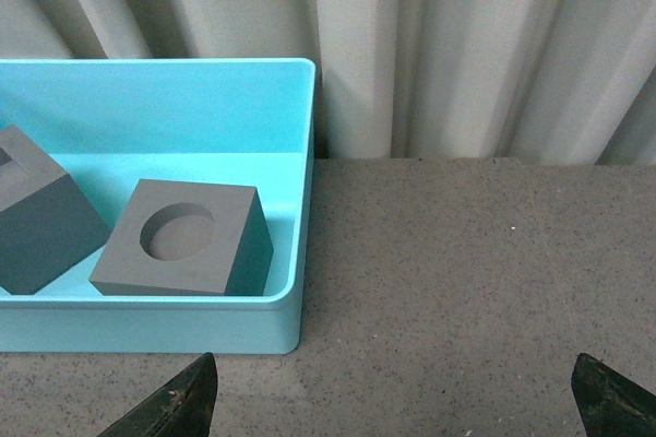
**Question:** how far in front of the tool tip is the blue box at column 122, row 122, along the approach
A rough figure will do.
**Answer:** Approximately 14 inches.

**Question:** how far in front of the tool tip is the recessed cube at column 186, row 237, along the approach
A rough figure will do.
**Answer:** Approximately 8 inches.

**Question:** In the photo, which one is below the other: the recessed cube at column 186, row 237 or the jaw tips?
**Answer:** The jaw tips.

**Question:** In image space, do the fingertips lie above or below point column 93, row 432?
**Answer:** Above.

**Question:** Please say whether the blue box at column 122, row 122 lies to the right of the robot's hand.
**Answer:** Nope.

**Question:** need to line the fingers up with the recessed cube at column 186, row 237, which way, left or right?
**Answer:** Left.

